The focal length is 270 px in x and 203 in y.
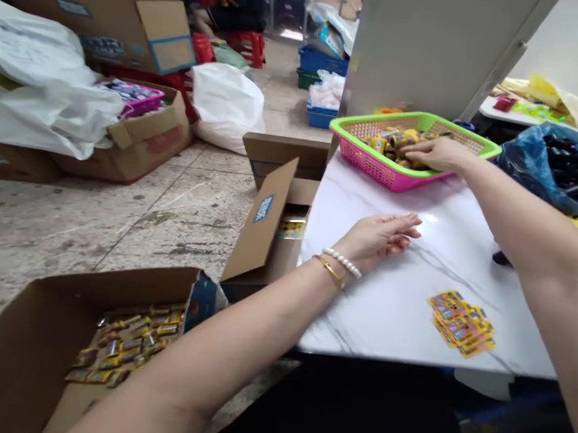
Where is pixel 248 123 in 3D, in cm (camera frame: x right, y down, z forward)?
(-21.7, -68.9, 156.5)

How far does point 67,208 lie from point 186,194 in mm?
446

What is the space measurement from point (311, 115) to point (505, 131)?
1239mm

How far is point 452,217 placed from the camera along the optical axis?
46.0cm

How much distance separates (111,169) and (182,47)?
864mm

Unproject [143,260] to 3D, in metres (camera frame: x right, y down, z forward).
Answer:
(-0.528, 0.219, 1.242)

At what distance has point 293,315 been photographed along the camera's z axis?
0.286m

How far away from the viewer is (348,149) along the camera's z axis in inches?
20.47

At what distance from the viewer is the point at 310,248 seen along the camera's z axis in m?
0.390

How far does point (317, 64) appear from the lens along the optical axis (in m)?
2.097

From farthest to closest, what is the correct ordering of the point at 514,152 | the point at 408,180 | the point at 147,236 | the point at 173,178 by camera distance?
the point at 173,178, the point at 147,236, the point at 514,152, the point at 408,180

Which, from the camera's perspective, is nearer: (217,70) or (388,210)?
(388,210)

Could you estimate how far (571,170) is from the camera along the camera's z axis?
0.441 m

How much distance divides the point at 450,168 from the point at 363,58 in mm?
541

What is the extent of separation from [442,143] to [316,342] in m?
0.398

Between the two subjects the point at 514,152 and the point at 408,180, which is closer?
the point at 408,180

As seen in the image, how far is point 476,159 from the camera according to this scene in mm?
312

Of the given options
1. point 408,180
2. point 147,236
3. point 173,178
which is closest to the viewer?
point 408,180

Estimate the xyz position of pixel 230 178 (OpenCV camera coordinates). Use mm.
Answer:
(-289, -273, 1534)

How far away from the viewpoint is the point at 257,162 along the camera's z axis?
3.721ft

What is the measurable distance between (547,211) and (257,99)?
5.606ft

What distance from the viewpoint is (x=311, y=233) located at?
409 millimetres

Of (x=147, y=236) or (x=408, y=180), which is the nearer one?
(x=408, y=180)
